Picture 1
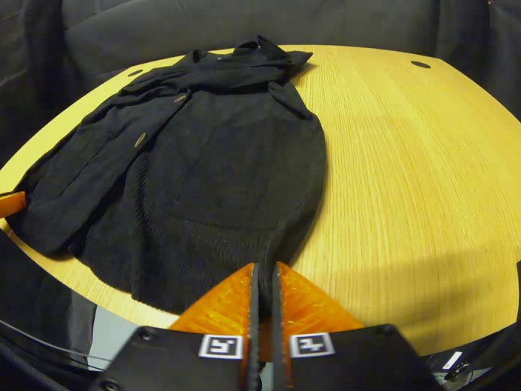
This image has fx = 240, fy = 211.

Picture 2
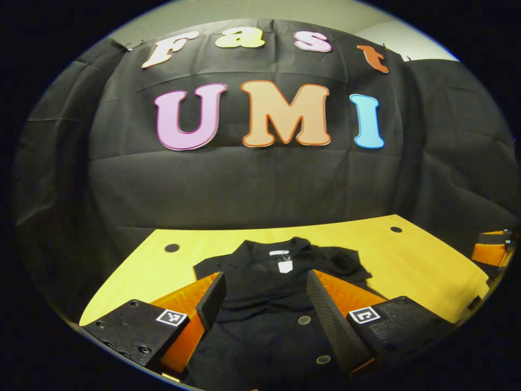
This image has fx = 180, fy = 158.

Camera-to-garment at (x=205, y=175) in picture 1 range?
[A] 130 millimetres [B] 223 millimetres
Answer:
B
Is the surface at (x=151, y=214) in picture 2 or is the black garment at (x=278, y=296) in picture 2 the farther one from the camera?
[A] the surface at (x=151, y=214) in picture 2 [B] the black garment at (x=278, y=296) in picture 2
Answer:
A
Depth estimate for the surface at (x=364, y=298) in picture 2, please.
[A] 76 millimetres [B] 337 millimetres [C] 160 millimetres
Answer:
A
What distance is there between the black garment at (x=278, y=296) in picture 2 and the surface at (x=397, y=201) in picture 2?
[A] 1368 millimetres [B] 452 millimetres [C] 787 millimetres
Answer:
C
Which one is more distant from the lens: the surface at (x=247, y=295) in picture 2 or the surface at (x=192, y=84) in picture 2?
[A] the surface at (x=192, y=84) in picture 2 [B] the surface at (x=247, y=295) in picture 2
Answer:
A
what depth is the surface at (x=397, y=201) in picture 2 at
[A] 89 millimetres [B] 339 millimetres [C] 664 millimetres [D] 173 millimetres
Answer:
C
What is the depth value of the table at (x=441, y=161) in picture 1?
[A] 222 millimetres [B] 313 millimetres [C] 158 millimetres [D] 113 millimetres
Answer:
A
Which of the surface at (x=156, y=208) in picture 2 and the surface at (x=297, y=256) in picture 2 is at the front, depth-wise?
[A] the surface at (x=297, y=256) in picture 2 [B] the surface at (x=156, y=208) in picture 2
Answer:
A
